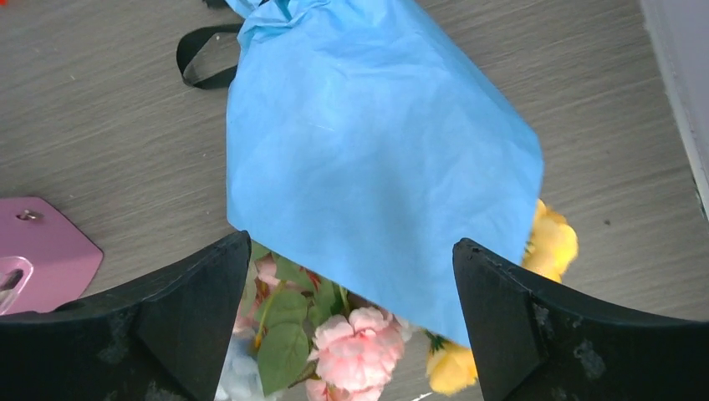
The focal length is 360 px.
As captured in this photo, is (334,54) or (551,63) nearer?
(334,54)

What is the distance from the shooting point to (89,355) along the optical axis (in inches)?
2.45

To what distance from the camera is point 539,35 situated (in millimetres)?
326

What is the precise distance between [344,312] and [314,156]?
11.7 cm

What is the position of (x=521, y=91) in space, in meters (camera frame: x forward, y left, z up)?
(0.328, -0.150, 0.101)

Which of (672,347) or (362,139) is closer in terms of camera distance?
(672,347)

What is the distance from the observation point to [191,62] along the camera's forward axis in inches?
14.23

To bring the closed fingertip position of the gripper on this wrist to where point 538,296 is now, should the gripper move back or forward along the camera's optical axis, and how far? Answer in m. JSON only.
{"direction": "back", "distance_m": 0.065}

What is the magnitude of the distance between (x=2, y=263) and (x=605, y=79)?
54.6 cm

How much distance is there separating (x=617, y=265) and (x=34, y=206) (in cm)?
56.7

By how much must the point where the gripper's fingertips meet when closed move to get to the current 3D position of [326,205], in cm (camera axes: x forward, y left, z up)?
(10.7, 1.8, 1.4)

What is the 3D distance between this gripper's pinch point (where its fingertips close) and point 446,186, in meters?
0.098

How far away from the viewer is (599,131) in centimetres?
32.2

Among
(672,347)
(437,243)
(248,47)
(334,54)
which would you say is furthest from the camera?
(248,47)

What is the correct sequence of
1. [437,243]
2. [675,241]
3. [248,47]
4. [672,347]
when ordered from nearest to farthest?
[672,347], [437,243], [248,47], [675,241]

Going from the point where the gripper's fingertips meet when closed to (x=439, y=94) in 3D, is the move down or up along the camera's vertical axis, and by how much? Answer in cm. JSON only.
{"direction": "up", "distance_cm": 8.4}

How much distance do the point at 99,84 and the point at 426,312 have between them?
39.6cm

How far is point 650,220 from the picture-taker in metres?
0.318

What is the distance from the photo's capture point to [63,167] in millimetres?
379

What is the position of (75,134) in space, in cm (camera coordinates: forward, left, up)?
(37.7, 29.7, 7.1)

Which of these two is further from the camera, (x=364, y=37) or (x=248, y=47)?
(x=248, y=47)

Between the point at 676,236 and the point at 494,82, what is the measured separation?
0.211m

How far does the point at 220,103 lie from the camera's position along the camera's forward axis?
360 mm

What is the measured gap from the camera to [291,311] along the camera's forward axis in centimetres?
27.1

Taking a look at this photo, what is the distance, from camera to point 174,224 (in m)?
0.367

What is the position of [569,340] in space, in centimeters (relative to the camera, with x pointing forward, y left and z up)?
(7.0, -4.1, -2.7)

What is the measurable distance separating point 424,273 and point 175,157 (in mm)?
282
